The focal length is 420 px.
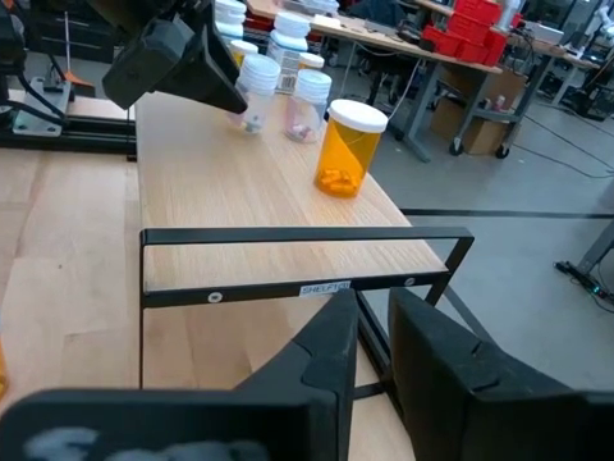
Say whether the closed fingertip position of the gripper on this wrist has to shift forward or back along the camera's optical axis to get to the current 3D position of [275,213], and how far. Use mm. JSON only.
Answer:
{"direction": "forward", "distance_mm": 186}

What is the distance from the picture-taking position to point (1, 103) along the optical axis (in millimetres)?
519

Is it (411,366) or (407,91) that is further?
(407,91)

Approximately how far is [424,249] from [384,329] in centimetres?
13.2

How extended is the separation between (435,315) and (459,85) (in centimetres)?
351.4

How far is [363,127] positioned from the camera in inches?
11.65

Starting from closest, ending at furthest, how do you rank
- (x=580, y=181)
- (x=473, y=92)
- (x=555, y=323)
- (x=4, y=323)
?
(x=4, y=323) < (x=555, y=323) < (x=473, y=92) < (x=580, y=181)

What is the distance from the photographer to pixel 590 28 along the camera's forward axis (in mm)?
4756

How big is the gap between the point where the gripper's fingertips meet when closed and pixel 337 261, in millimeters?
159

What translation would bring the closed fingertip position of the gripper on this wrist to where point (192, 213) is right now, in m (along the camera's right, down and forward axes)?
(-0.090, -0.030, 0.161)

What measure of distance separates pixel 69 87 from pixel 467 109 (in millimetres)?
3108

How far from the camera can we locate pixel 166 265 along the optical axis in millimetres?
225

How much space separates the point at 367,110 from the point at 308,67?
14.3 centimetres

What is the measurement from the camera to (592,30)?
4765 millimetres

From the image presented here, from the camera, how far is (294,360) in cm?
6.6

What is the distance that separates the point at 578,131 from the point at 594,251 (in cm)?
369.4

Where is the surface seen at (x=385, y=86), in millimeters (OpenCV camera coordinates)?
(685, -1243, 3548)

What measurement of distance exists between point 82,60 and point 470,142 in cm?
308.0

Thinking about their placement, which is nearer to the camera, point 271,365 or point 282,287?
point 271,365

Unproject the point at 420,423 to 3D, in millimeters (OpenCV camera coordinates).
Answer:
(22, 37, 78)

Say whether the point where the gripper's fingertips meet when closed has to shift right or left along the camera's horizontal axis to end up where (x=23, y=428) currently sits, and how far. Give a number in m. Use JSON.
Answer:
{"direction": "left", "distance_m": 0.041}

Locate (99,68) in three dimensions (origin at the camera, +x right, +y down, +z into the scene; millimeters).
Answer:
(-1482, -1158, 3039)

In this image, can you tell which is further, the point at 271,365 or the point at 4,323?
the point at 4,323

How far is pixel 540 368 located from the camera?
1.609 meters

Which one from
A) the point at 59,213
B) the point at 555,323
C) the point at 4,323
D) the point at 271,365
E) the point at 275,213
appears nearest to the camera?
the point at 271,365

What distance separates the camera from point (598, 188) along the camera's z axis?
3.634 m

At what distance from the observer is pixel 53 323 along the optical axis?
351 millimetres
